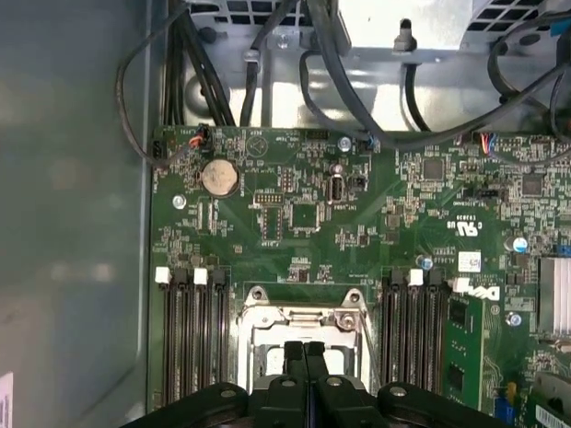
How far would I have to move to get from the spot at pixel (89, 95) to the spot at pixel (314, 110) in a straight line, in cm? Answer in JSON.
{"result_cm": 12.5}
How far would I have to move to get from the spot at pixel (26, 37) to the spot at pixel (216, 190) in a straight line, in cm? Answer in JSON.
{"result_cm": 11.1}
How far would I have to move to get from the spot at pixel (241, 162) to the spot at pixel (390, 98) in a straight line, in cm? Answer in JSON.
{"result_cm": 10.0}
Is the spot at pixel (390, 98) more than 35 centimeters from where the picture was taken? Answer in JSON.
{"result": false}
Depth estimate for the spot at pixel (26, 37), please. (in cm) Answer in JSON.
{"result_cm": 11.0}
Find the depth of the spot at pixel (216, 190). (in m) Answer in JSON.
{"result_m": 0.204}
